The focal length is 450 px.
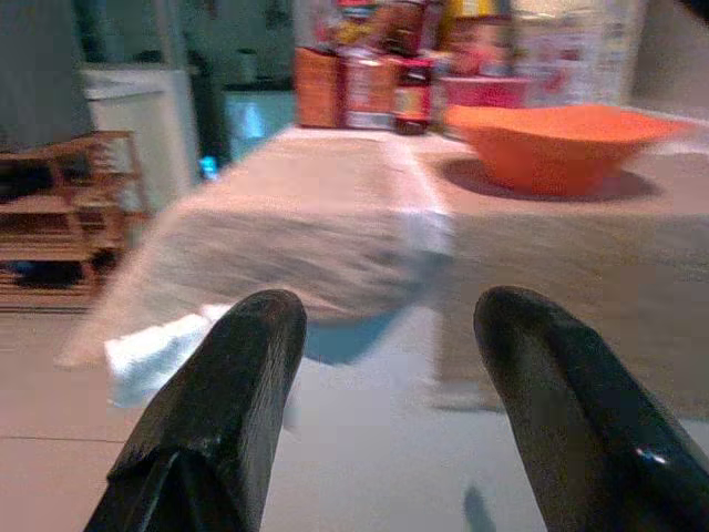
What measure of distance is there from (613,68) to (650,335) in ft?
1.380

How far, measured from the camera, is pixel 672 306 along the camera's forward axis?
35.8 cm

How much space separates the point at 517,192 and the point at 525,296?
1.000 feet

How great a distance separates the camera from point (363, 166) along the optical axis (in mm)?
473

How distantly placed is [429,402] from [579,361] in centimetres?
37.8

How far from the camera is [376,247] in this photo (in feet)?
1.106

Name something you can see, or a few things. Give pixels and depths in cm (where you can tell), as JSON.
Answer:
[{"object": "orange bowl", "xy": [558, 142]}, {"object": "bench", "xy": [334, 210], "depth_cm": 33.2}]

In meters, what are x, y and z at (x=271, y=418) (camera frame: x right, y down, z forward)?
(-0.015, 0.026, 0.078)

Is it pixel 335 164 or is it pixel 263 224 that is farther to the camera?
pixel 335 164

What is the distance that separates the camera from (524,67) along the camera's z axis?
0.643 m

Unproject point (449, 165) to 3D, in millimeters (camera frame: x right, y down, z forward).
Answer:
(94, -107, 476)

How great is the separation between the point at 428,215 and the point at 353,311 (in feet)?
0.314

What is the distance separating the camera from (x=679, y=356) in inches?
15.07

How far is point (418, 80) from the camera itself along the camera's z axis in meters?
0.656

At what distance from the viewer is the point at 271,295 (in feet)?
0.307

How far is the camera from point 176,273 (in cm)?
34.7

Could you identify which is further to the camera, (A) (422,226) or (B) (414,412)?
(B) (414,412)
